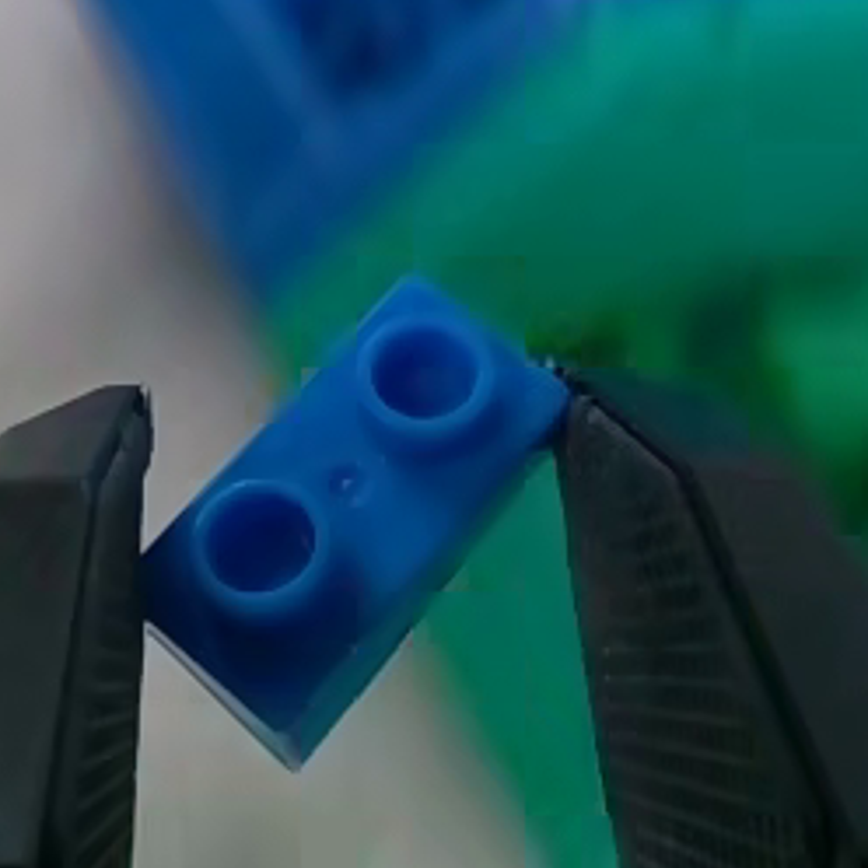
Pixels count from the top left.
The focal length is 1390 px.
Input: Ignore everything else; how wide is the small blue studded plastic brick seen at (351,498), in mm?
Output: 16
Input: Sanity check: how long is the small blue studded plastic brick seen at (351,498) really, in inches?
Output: 1.2
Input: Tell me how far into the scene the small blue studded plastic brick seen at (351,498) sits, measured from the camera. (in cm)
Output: 9.5
